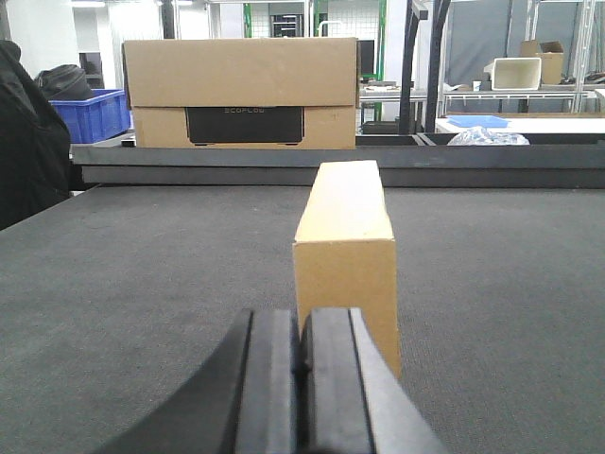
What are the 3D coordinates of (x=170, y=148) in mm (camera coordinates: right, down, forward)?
(-243, -116, 952)

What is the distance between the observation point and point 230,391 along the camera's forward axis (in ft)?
0.260

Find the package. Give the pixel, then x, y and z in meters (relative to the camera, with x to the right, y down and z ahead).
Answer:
(346, 242), at (0.023, 0.015, 0.191)

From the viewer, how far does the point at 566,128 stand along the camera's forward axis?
7.064ft

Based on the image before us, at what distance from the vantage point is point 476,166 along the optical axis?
910 mm

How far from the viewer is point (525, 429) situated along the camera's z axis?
1.033ft

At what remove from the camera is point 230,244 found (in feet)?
2.127

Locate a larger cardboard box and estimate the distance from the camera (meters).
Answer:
(241, 94), 0.932 meters

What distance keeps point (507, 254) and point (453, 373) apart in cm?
27.9

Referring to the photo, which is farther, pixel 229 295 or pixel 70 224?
pixel 70 224

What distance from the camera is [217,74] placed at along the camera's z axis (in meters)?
0.924

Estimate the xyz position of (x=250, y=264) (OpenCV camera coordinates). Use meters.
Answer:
(-0.049, 0.074, 0.580)

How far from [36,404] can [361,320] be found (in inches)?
13.36

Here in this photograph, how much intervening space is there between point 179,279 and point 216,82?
0.505 metres

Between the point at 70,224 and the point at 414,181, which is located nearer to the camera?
the point at 70,224

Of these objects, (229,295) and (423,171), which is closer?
(229,295)

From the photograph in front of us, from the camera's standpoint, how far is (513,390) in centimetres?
35.3

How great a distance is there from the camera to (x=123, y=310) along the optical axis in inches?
18.82

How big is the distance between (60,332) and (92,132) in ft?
4.287
